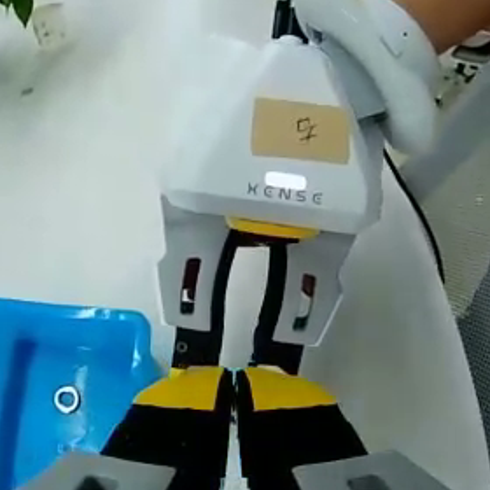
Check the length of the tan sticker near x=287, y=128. It's 2.5 cm long.
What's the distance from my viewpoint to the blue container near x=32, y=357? Approximately 21.9 cm.
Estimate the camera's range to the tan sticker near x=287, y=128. It's roughly 9.1 cm from the lens.
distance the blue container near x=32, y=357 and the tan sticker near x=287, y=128 Best guess: 24.1 cm.
